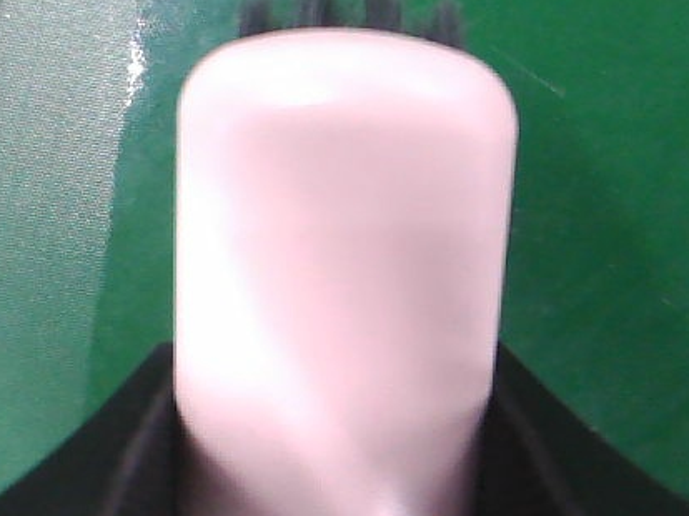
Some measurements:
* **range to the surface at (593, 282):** 10.7 inches
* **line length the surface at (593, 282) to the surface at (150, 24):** 6.4 inches
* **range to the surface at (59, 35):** 9.8 inches
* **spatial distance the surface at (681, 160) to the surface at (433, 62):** 7.5 inches
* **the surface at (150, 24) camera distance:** 9.8 inches
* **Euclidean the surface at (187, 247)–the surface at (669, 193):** 8.0 inches
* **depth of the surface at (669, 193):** 10.4 inches
